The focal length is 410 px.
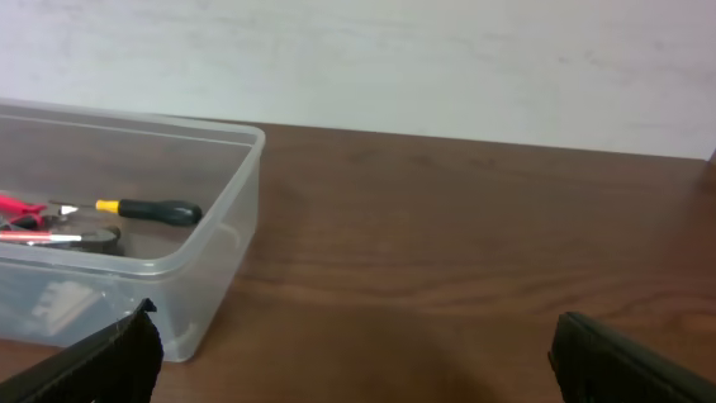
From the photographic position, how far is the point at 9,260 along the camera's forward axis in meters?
0.209

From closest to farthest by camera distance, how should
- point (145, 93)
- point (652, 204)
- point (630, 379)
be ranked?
point (630, 379) → point (652, 204) → point (145, 93)

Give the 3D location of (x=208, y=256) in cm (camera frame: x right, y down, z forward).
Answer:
(-9.4, 3.5, 25.7)

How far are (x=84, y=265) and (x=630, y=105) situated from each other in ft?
2.258

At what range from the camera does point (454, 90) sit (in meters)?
0.583

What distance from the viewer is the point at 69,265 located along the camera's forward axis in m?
0.208

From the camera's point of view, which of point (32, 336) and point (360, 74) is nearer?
point (32, 336)

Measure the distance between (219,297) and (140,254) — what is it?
0.098 meters

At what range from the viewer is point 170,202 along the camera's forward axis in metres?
0.392

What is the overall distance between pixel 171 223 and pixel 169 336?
16.1 cm

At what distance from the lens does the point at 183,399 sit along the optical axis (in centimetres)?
25.4

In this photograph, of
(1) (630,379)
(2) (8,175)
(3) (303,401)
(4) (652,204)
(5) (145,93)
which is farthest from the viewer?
(5) (145,93)

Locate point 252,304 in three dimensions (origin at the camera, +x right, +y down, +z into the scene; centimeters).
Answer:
(-8.3, 8.1, 32.3)

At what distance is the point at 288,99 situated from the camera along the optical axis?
22.90 inches

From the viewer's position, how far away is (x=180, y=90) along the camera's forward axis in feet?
1.872

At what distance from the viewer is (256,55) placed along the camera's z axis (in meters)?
0.545

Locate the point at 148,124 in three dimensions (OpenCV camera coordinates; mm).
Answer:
(-184, -67, 356)

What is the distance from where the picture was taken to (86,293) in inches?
8.81

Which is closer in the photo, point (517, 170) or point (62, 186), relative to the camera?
point (62, 186)

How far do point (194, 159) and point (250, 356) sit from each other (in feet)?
0.605

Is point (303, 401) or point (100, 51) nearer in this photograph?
point (303, 401)

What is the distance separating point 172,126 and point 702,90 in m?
0.701

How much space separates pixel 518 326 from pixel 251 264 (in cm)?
22.8
